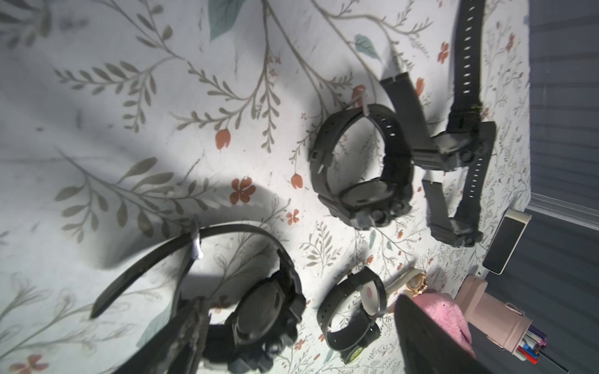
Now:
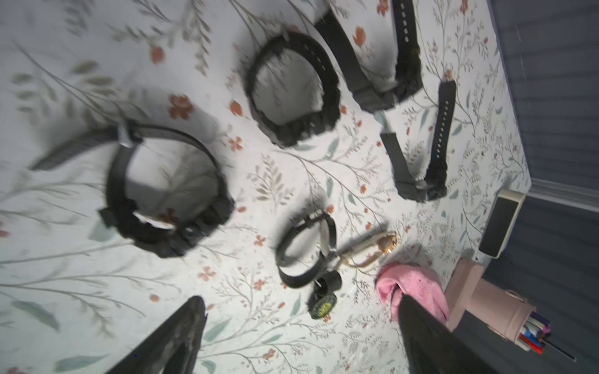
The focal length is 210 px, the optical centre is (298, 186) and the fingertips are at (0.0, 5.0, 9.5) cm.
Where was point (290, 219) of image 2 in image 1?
[334, 277]
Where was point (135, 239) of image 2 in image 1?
[206, 361]
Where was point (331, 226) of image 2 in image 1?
[380, 287]
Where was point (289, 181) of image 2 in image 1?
[337, 242]
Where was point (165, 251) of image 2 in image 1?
[240, 368]
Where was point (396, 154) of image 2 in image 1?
[437, 201]
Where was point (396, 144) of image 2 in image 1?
[440, 193]
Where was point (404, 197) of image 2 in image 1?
[438, 239]
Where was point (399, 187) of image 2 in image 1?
[433, 229]
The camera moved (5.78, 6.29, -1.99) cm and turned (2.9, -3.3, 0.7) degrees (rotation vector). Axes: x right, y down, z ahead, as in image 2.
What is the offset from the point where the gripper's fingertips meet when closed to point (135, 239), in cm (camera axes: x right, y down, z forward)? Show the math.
In image 1: (206, 361)
Lens distortion: small
Corrected for the turn = (206, 361) rotated by (-2.9, 3.3, -0.7) degrees = (219, 376)
Disparity in y = 376 - 239 = 137 px
Pixels from centre = 376 - 186 = 190 px
Depth = (focal length · move down - pixels from centre · move ahead) / disparity = (210 · 6.29 - 190 · (-1.99)) / 137 = (1320.9 - (-378.1)) / 137 = 1699 / 137 = 12.4 cm
Right of the camera ≈ -9.7 cm
Down from the camera ≈ 2.9 cm
From the fingertips = (right, down, depth) - fingertips = (-9.7, 2.9, 12.4) - (0.0, 5.0, 9.5) = (-9.7, -2.1, 2.9) cm
Between the fingers? no
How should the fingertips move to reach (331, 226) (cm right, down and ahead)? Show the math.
In image 1: (380, 287)
Lens distortion: small
Corrected for the turn = (380, 287) rotated by (-2.9, 3.3, -0.7) degrees = (398, 302)
Disparity in y = 302 - 226 = 76 px
Pixels from centre = 302 - 186 = 116 px
Depth = (focal length · move down - pixels from centre · move ahead) / disparity = (210 · 6.29 - 116 · (-1.99)) / 76 = (1320.9 - (-230.84)) / 76 = 1551.74 / 76 = 20.4 cm
Right of the camera ≈ 3.2 cm
Down from the camera ≈ 3.6 cm
From the fingertips = (right, down, depth) - fingertips = (3.2, 3.6, 20.4) - (0.0, 5.0, 9.5) = (3.2, -1.4, 10.9) cm
Between the fingers? no
